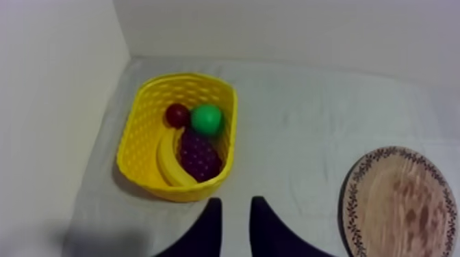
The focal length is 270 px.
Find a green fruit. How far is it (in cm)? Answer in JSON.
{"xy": [207, 113], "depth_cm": 49.4}
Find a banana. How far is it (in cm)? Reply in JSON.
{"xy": [176, 175], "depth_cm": 46.4}
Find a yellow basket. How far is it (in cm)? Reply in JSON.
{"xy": [192, 89], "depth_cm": 51.4}
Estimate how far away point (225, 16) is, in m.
0.568
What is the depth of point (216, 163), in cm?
47.2
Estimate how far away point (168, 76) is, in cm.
48.8
